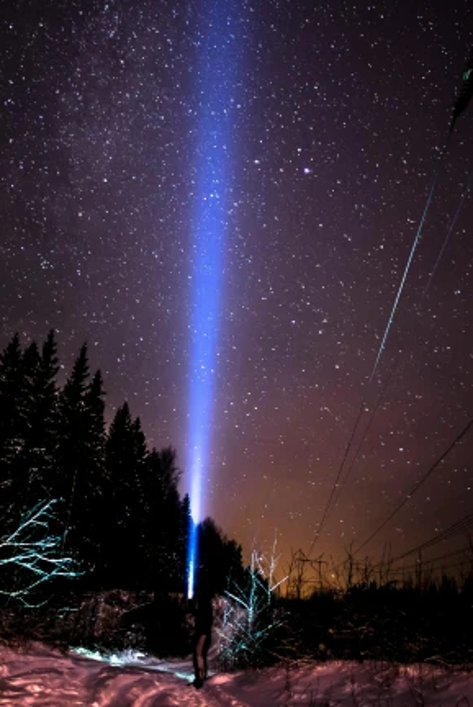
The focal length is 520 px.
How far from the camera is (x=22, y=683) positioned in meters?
7.84

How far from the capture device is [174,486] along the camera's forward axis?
57.8 m

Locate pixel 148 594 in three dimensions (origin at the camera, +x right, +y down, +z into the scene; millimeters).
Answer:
(-4978, 12845, 29746)

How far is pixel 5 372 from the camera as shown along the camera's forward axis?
32.3 meters

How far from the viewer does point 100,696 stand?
26.0 ft

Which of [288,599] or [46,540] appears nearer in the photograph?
[46,540]

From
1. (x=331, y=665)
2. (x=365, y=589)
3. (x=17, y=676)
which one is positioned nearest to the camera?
(x=17, y=676)

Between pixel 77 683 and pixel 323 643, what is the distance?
6.67 metres

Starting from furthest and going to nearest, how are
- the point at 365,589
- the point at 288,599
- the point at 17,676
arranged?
the point at 288,599 > the point at 365,589 > the point at 17,676

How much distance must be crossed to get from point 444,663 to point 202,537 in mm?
71944

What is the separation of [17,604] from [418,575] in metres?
10.8

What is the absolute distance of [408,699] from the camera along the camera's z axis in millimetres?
7506

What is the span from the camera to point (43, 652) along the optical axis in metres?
13.7

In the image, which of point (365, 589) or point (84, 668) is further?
point (365, 589)

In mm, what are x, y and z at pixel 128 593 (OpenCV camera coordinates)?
(-5898, 12487, 28989)

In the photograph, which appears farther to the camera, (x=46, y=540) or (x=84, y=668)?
(x=46, y=540)

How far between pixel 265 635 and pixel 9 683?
1057 centimetres

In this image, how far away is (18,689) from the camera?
287 inches

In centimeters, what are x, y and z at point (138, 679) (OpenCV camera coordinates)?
(-187, 586, 1023)

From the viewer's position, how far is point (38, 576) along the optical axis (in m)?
20.0

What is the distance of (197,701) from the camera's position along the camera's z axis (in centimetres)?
904

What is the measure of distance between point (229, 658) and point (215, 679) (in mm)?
5277

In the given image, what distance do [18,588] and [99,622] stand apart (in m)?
11.9
